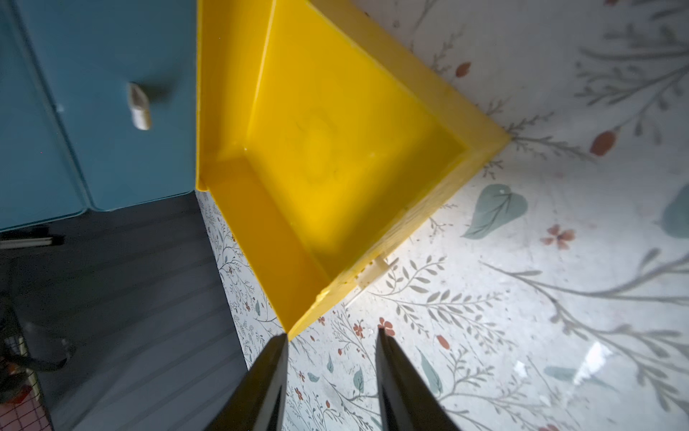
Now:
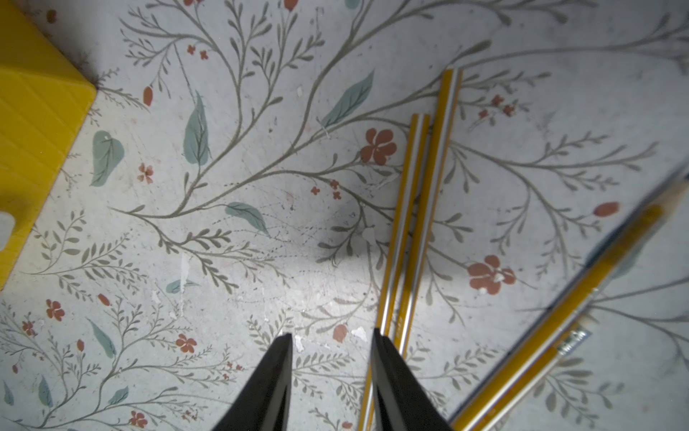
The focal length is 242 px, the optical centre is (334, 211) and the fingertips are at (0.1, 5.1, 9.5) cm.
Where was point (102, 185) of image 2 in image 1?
[479, 239]
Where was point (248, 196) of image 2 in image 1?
out of view
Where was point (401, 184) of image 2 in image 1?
out of view
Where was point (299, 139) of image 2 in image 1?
out of view
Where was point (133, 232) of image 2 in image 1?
[510, 295]
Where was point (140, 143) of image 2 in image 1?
[561, 201]
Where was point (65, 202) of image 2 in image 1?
[424, 246]
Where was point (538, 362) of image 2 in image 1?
out of view
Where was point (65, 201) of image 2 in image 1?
[424, 245]
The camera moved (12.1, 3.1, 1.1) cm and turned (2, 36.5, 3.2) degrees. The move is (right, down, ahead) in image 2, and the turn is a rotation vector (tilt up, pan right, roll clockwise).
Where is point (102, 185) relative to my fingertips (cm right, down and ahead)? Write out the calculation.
In image 1: (479, 239)
Lens distortion: small
Without the rotation = (479, 239) rotated by (-2, -36.5, -3.2) degrees = (312, 240)
Parallax in x = 312 - 102 = 210 px
Pixels from centre = 312 - 334 = -22 px
Depth = (focal length × move right - pixels from centre × move ahead) / parallax = (242 × 12.1 - (-22) × 1.1) / 210 = (2928.2 - (-24.2)) / 210 = 2952.4 / 210 = 14.1 cm
Right of the camera = (x - centre x) × depth / focal length = (102 - 334) × 14.1 / 242 = -13.5 cm
Down from the camera = (y - centre y) × depth / focal length = (185 - 211) × 14.1 / 242 = -1.5 cm
From the fingertips = (right, down, depth) - fingertips = (-13.5, -1.5, 14.1) - (0.1, 5.1, 9.5) = (-13.6, -6.6, 4.6) cm
Would the fingertips close on that exact spot? no
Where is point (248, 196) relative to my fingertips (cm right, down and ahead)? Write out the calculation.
In image 1: out of view, so can't triangulate
Depth ≈ 12.4 cm
Right of the camera = (x - centre x) × depth / focal length = (248 - 334) × 12.4 / 242 = -4.4 cm
Down from the camera = (y - centre y) × depth / focal length = (196 - 211) × 12.4 / 242 = -0.8 cm
From the fingertips = (right, down, depth) - fingertips = (-4.4, -0.8, 12.4) - (0.1, 5.1, 9.5) = (-4.5, -5.9, 2.9) cm
Would the fingertips close on that exact spot? no
